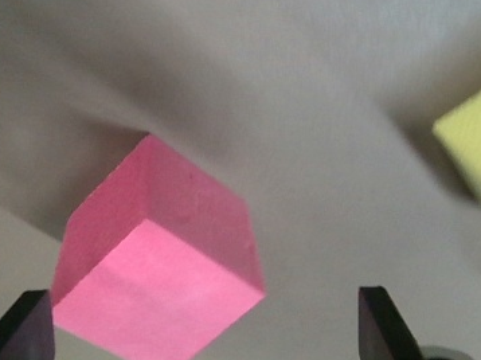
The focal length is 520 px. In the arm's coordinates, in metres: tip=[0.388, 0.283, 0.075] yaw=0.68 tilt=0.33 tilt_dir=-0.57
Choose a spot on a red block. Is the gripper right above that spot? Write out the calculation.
Red block: pixel (159, 270)
Going straight down, the gripper lands at: (201, 233)
Gap right in the picture ~ -0.016 m
Gap up in the picture ~ -0.007 m
Picture right, in the arm's axes = (cos(yaw), sin(yaw)) = (cos(0.68), sin(0.68)) = (0.778, 0.629)
Picture up, in the arm's axes = (-sin(yaw), cos(yaw)) = (-0.629, 0.778)
Move = gap right * picture right + gap up * picture up = -0.016 * (0.778, 0.629) + (-0.007) * (-0.629, 0.778) = (-0.008, -0.016) m
New position = tip + move = (0.388, 0.283) + (-0.008, -0.016) = (0.380, 0.267) m
Distance to move = sqrt((-0.008)**2 + (-0.016)**2) = 0.018 m
Lined up (within 0.02 m)? 0.018 < 0.02, so yes
